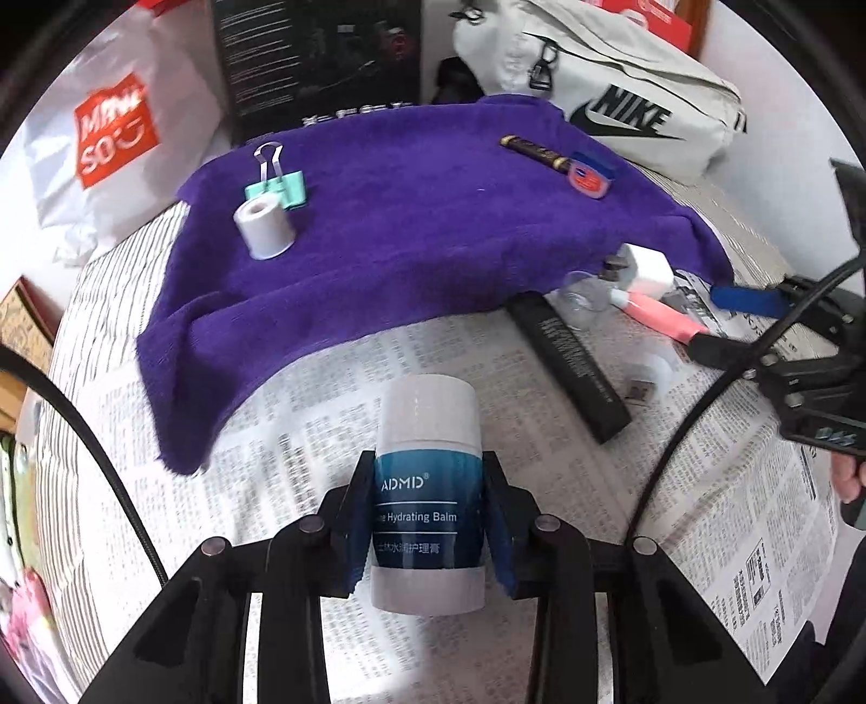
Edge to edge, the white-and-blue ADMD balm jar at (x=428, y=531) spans 3.2 cm.
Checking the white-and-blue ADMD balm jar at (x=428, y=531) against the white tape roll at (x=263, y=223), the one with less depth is the white-and-blue ADMD balm jar.
